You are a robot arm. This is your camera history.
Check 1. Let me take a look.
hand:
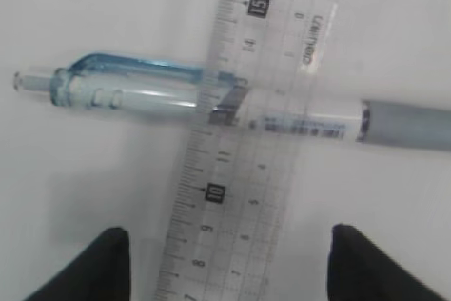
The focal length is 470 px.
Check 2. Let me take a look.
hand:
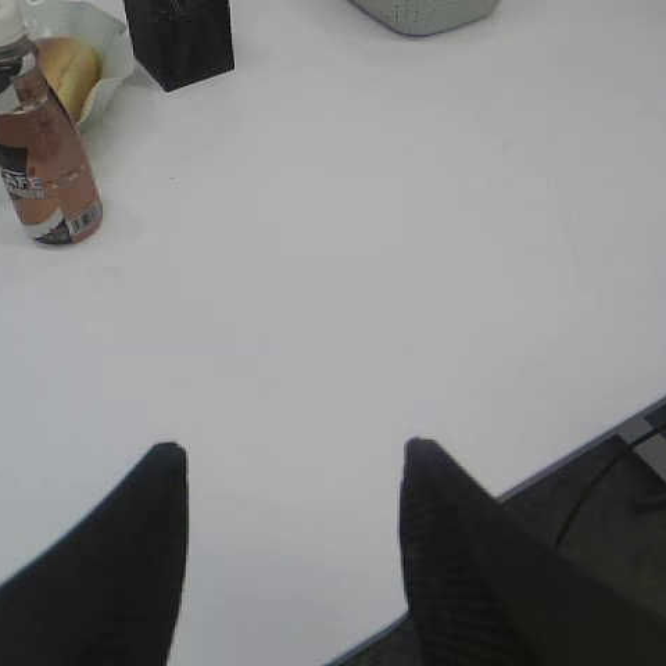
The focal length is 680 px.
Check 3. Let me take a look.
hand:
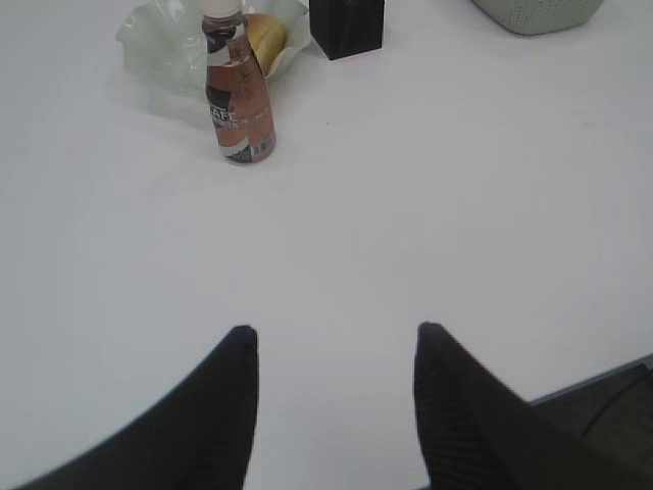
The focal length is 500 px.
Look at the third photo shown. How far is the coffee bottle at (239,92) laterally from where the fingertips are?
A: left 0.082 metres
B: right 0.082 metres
A
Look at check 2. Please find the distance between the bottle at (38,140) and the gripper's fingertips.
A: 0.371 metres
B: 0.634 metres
A
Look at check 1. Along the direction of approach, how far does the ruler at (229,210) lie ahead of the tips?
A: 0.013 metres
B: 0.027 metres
A
